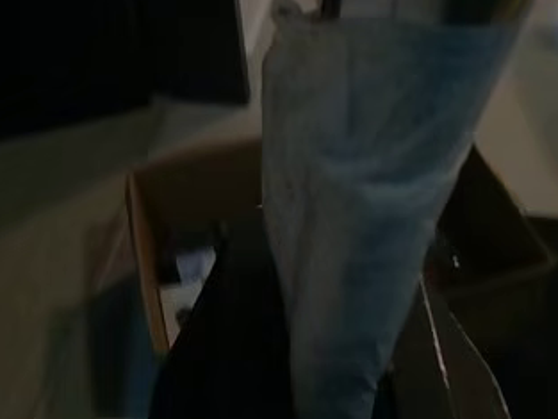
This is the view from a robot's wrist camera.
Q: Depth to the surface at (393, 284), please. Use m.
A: Approximately 0.060 meters.
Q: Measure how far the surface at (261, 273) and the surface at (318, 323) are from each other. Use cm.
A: Approximately 1.4 centimeters.
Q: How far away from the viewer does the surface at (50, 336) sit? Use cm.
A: Approximately 87.1 centimeters.
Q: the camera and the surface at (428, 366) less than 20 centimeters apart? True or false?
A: True.
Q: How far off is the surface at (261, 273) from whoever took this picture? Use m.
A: Approximately 0.075 meters.
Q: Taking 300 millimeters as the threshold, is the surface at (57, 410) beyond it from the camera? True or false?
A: True.
